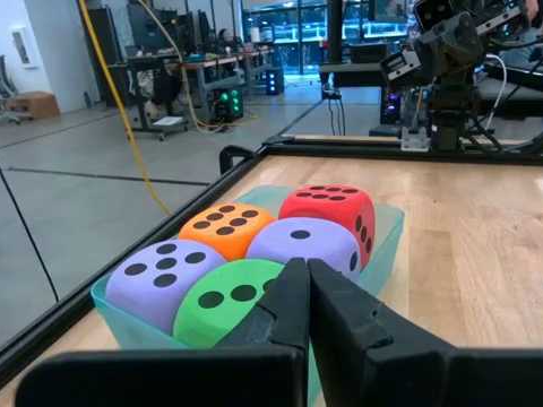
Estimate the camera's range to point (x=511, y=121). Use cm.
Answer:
95.6 cm
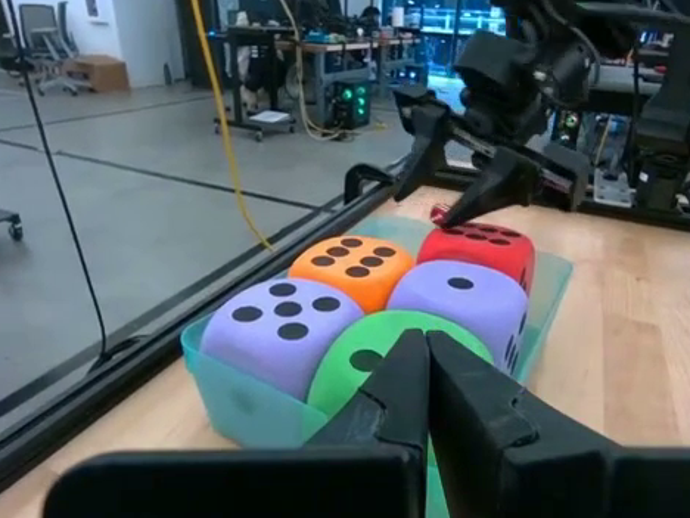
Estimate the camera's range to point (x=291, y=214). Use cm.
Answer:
284.1 cm
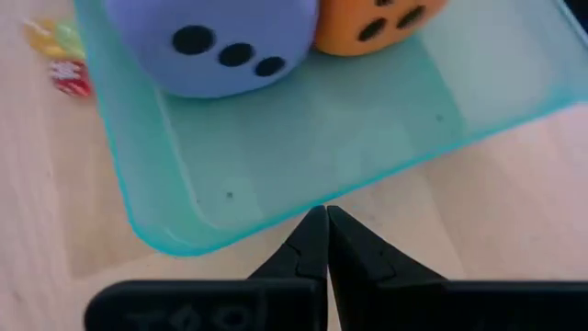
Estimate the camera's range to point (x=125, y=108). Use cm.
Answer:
15.8 cm
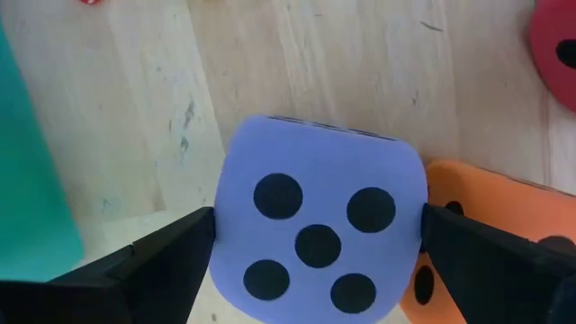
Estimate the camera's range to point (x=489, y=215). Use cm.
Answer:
10.9 cm
